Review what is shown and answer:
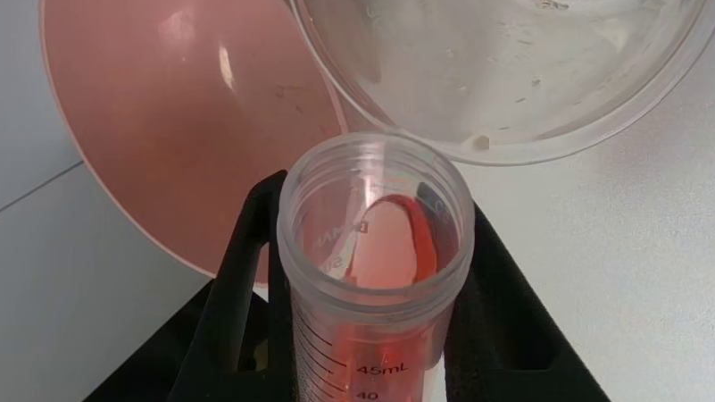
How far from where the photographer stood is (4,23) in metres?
0.284

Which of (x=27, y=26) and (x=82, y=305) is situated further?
(x=82, y=305)

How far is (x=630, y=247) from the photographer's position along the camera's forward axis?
9.48 inches

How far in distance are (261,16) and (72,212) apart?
0.915ft

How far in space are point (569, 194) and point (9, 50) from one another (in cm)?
29.1

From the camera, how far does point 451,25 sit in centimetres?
22.8

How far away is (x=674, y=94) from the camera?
0.667ft

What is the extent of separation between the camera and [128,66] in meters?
0.260

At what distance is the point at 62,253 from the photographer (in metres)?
0.454

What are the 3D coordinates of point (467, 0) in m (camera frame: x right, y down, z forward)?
(0.040, -0.074, 0.219)

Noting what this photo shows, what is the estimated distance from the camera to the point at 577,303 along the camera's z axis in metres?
0.268

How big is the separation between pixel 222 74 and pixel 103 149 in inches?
2.63

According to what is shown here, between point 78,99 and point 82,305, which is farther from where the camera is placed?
point 82,305

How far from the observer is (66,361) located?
1.851 feet

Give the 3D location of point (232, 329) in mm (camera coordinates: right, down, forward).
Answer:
(-19, 19, 84)

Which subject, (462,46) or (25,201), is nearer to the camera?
(462,46)

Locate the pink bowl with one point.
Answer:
(175, 85)

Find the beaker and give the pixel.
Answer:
(514, 30)

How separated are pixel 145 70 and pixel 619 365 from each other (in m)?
0.261
